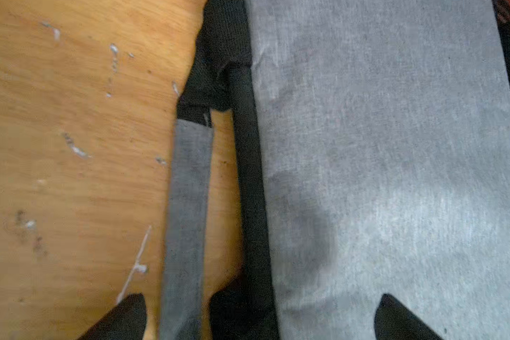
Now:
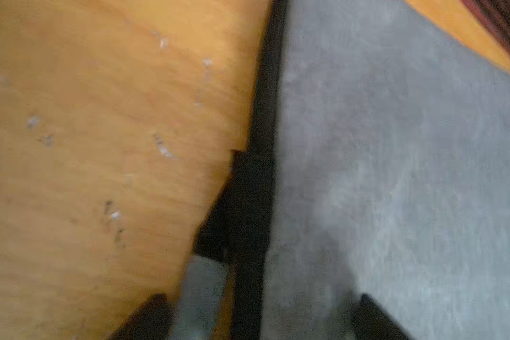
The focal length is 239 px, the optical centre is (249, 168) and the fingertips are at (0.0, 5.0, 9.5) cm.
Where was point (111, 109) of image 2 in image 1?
[4, 114]
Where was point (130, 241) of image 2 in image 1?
[53, 247]
